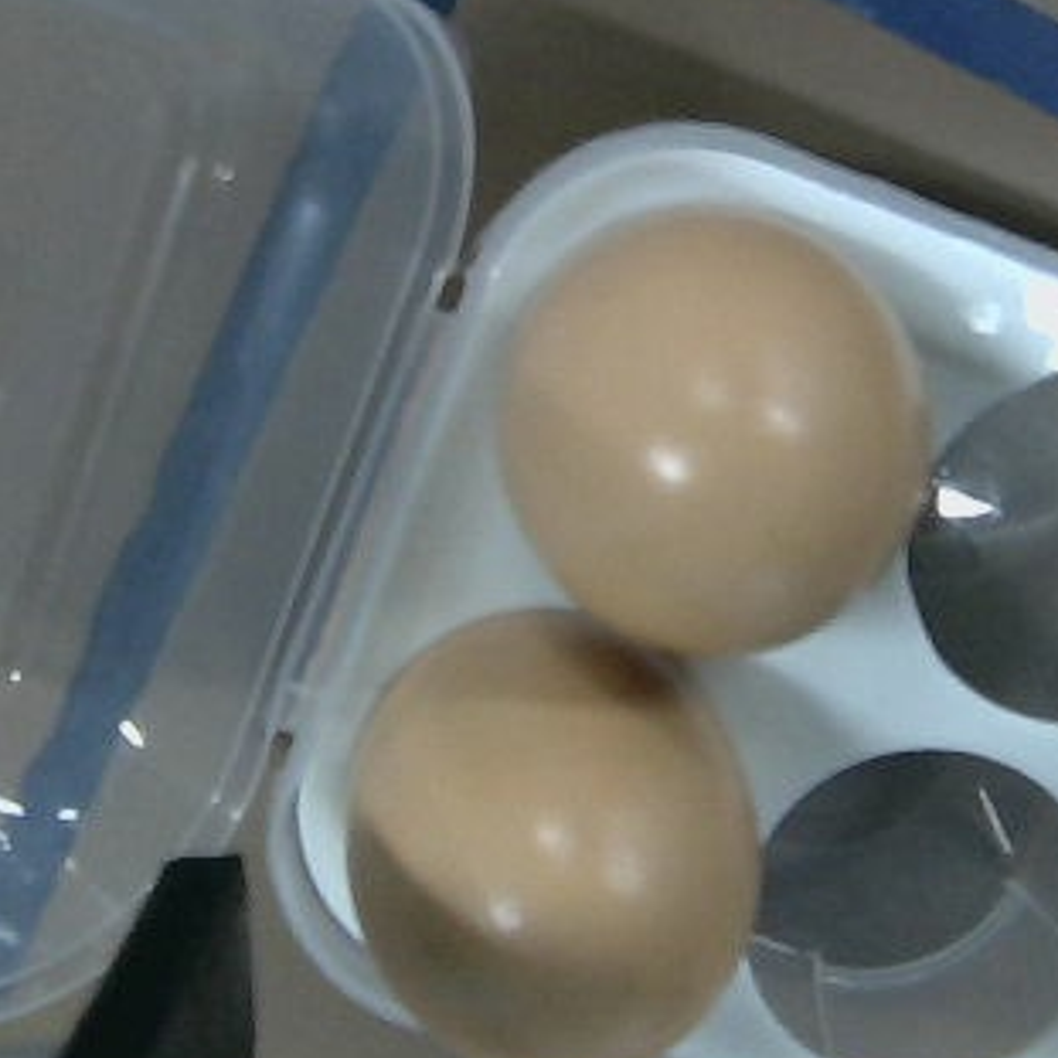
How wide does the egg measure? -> 0.044 meters
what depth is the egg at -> 0.146 meters
